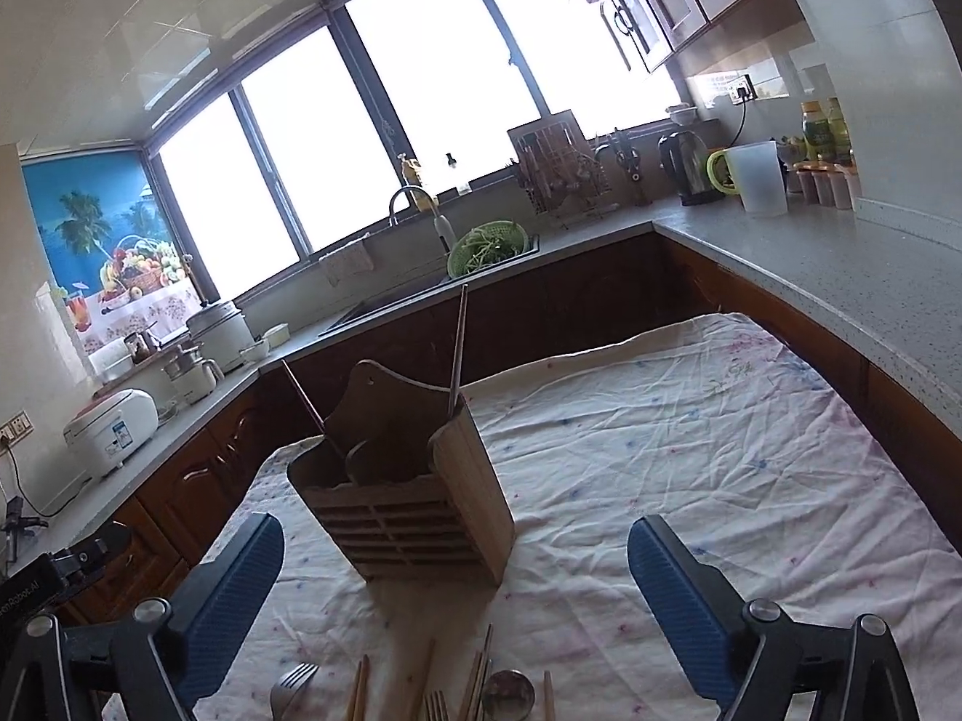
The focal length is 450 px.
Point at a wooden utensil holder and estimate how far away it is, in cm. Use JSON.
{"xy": [412, 504], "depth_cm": 31.3}
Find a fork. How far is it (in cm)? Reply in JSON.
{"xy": [291, 685], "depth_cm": 28.7}
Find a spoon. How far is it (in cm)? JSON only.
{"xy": [509, 694], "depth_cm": 22.6}
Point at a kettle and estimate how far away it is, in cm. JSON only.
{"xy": [683, 152], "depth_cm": 104.1}
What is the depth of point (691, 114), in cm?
139.8
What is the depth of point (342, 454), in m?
0.39
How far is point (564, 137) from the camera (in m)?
1.39
